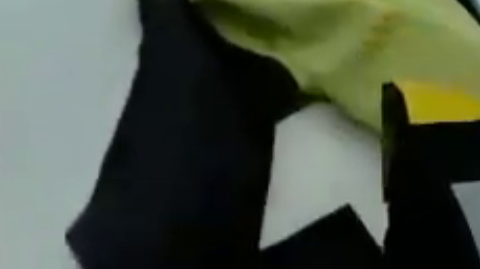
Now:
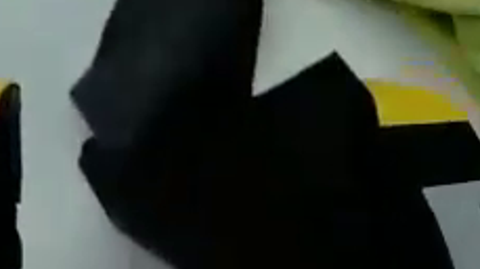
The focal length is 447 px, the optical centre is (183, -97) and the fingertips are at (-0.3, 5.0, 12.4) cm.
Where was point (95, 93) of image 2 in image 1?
[93, 237]
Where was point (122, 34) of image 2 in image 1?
[123, 169]
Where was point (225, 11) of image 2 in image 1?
[233, 152]
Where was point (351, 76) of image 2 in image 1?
[364, 233]
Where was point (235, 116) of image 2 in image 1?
out of view
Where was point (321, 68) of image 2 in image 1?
[334, 221]
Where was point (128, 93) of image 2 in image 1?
[129, 238]
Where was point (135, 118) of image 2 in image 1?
out of view
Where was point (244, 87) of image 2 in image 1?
[251, 241]
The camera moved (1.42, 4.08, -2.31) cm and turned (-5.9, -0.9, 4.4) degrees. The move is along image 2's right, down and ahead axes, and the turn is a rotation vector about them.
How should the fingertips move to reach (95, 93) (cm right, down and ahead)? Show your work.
In image 1: (93, 237)
Lens distortion: too large to triangulate
Estimated depth ≈ 17.5 cm
Right of the camera ≈ -3.8 cm
Down from the camera ≈ 8.0 cm
From the fingertips = (right, down, depth) - fingertips = (-3.8, 8.0, 17.5) - (-0.3, 5.0, 12.4) = (-3.5, 3.0, 5.1) cm
If I closed now, would that point be between the fingertips? no
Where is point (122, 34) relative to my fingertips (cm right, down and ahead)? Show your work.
In image 1: (123, 169)
Lens distortion: too large to triangulate
Estimated depth ≈ 20.1 cm
Right of the camera ≈ -2.9 cm
Down from the camera ≈ 6.1 cm
From the fingertips = (right, down, depth) - fingertips = (-2.9, 6.1, 20.1) - (-0.3, 5.0, 12.4) = (-2.6, 1.1, 7.7) cm
If I closed now, would that point be between the fingertips? no
